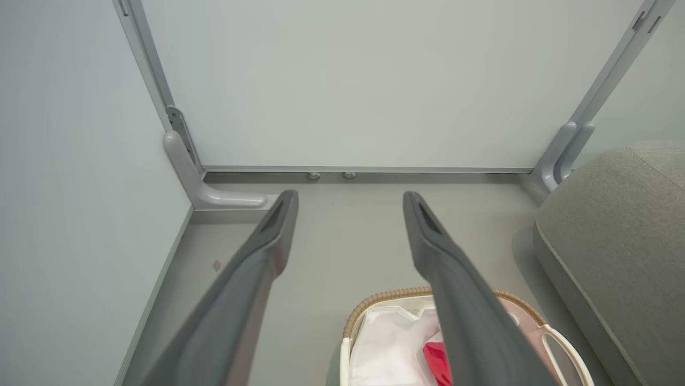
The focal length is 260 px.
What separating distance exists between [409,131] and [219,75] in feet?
1.413

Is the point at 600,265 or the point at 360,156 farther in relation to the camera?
the point at 360,156

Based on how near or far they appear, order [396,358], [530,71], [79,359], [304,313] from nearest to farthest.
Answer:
[79,359] < [396,358] < [304,313] < [530,71]

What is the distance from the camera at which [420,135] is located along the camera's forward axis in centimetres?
64.5

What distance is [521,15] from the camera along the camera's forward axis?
48.0 cm

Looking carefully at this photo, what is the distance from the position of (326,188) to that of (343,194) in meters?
0.053

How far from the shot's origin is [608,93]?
2.017ft

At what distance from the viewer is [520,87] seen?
1.908 ft

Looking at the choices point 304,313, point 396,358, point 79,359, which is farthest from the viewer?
point 304,313

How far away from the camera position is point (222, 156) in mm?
630

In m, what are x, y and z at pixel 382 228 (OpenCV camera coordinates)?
(0.097, 0.109, 0.648)

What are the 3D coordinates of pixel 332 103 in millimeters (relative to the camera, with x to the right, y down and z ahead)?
(-24, -174, 565)

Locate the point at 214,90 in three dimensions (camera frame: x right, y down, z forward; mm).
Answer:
(-260, -187, 521)

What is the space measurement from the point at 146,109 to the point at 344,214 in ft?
1.498

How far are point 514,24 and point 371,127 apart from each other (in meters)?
0.340

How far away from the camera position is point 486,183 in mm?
808

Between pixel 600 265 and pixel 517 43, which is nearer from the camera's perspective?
pixel 600 265

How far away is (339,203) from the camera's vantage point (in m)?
0.698

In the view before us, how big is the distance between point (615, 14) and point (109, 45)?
34.55 inches

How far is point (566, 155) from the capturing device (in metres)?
0.724

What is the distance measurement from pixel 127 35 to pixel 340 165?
474mm

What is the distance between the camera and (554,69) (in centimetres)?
56.1
